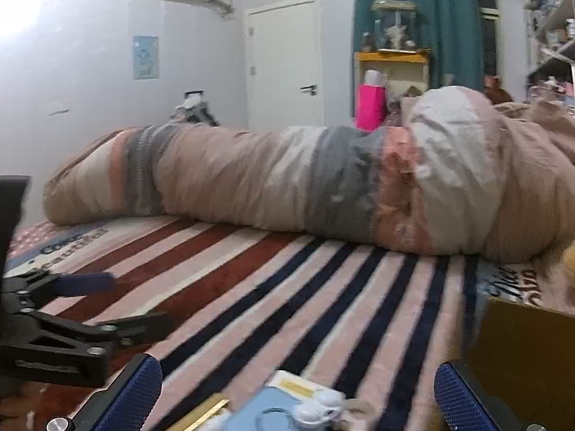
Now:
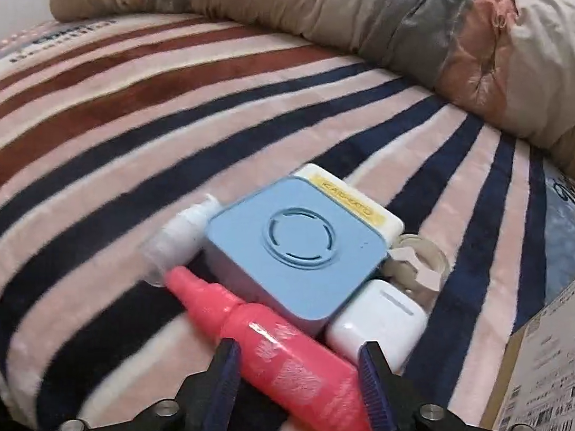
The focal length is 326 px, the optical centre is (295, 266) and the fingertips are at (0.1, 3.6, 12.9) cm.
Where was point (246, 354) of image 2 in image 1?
out of view
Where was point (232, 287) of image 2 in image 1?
out of view
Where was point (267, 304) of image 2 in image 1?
out of view
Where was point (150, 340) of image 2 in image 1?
out of view
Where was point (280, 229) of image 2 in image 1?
[262, 423]
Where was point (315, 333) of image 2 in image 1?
out of view
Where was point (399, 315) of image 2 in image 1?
out of view
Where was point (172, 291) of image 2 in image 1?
out of view
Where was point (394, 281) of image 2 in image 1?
out of view
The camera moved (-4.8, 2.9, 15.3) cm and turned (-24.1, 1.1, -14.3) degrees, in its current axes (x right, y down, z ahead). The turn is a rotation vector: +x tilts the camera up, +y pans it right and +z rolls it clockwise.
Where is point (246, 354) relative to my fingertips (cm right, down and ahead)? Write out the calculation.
Match in image 1: out of view, so can't triangulate
Estimated depth ≈ 12.8 cm
Right of the camera ≈ -2.0 cm
Down from the camera ≈ 3.6 cm
Offset = (right, down, depth) − fingertips = (-2.0, 3.6, 12.8) − (0.1, 3.6, 12.9) = (-2.1, 0.0, -0.1) cm
Between the fingers? maybe
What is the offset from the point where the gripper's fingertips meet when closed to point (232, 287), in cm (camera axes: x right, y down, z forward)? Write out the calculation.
Match in image 1: out of view, so can't triangulate
Estimated depth ≈ 16.2 cm
Right of the camera = (x − centre x) × depth / focal length = (232 − 295) × 16.2 / 326 = -3.1 cm
Down from the camera = (y − centre y) × depth / focal length = (287 − 266) × 16.2 / 326 = 1.0 cm
Offset = (right, down, depth) − fingertips = (-3.1, 1.0, 16.2) − (0.1, 3.6, 12.9) = (-3.2, -2.6, 3.3) cm
Between the fingers? no
